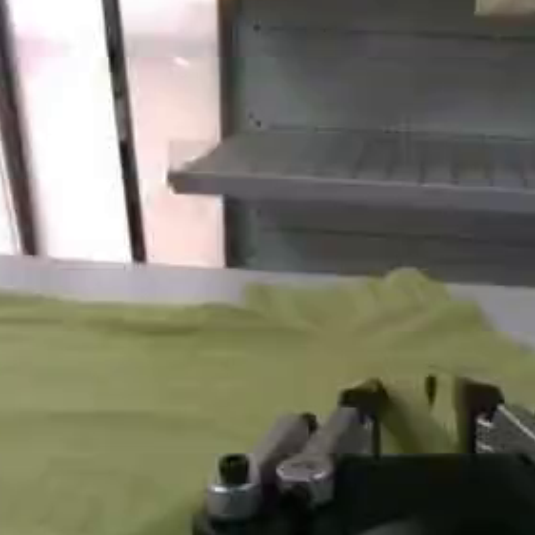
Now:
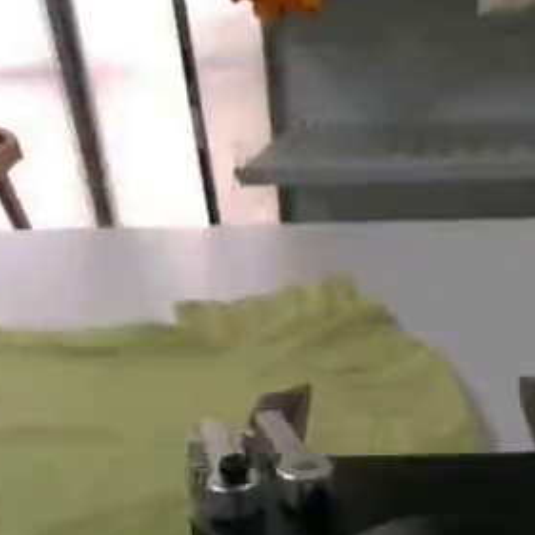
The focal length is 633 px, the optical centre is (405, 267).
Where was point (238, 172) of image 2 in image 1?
[174, 175]
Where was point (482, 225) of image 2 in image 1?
[481, 297]
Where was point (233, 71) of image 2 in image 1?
[183, 56]
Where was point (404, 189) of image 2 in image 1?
[369, 208]
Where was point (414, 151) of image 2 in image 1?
[385, 169]
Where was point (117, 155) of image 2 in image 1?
[42, 140]
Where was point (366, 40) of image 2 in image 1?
[338, 35]
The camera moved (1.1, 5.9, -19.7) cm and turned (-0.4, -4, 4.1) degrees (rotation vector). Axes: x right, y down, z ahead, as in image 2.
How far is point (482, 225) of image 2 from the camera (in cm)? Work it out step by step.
Same point in image 1: (481, 297)
Lens distortion: small
With the camera's turn undone = (481, 297) rotated by (0.4, 4, -4.1) degrees = (528, 286)
Disparity in y = 286 - 225 = 61 px
Pixels from centre = 286 - 267 = 19 px
Depth = (focal length · move down - pixels from centre · move ahead) / disparity = (633 · 5.9 - 19 · (-19.7)) / 61 = (3734.7 - (-374.3)) / 61 = 4109 / 61 = 67.4 cm
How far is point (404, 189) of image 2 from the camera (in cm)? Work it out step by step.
Same point in image 1: (369, 208)
Lens distortion: small
With the camera's turn undone = (369, 208) rotated by (0.4, 4, -4.1) degrees = (409, 205)
Disparity in y = 205 - 189 = 16 px
Pixels from centre = 205 - 267 = -62 px
Depth = (focal length · move down - pixels from centre · move ahead) / disparity = (633 · 5.9 - (-62) · (-19.7)) / 16 = (3734.7 - 1221.4) / 16 = 2513.3 / 16 = 157.1 cm
